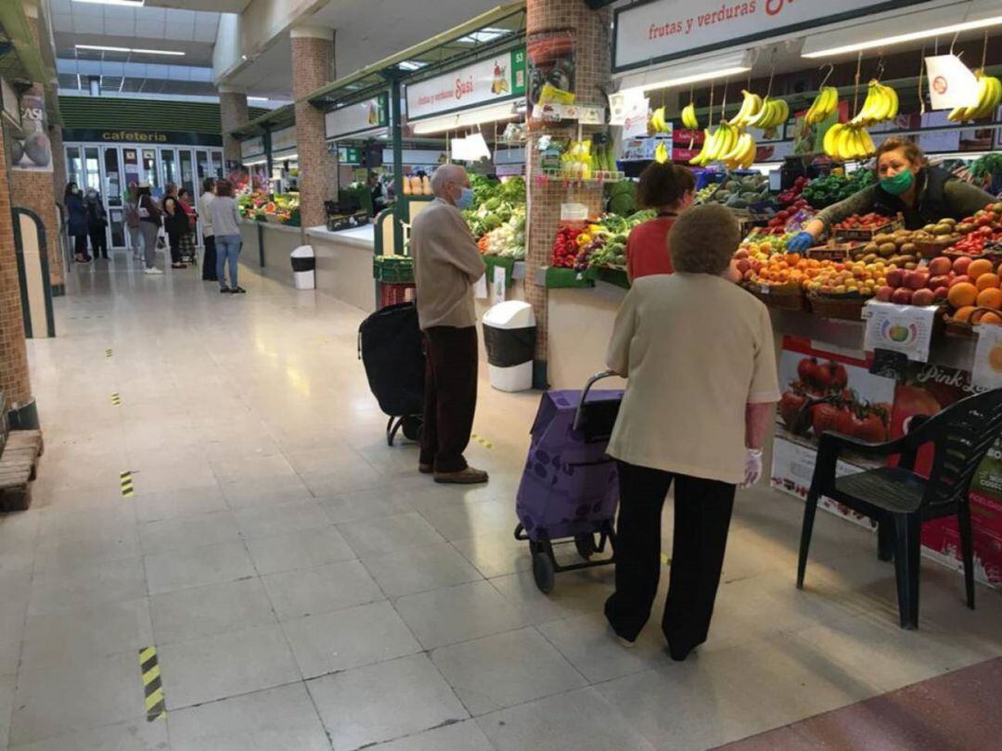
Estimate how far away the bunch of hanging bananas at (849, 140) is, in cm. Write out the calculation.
Opposite edges: (822, 145), (875, 145)
Real span ≈ 36.2 cm
Apparent span = 875 − 822 = 53 px
Focal length ≈ 780 px
Depth = focal length × real span / apparent span = 780 × 36.2 / 53 = 532.8 cm
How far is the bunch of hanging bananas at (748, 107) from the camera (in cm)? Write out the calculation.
Opposite edges: (755, 93), (740, 127)
Real span ≈ 26.1 cm
Apparent span = √((755 − 740)² + (127 − 93)²) = 37 px
Depth = focal length × real span / apparent span = 780 × 26.1 / 37 = 550.2 cm
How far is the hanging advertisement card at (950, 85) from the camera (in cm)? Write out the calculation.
Opposite edges: (950, 54), (950, 109)
Real span ≈ 27.8 cm
Apparent span = 109 − 54 = 55 px
Depth = focal length × real span / apparent span = 780 × 27.8 / 55 = 394.3 cm
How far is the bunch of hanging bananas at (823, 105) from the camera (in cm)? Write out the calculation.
Opposite edges: (834, 87), (811, 124)
Real span ≈ 28.6 cm
Apparent span = √((834 − 811)² + (124 − 87)²) = 44 px
Depth = focal length × real span / apparent span = 780 × 28.6 / 44 = 507.0 cm
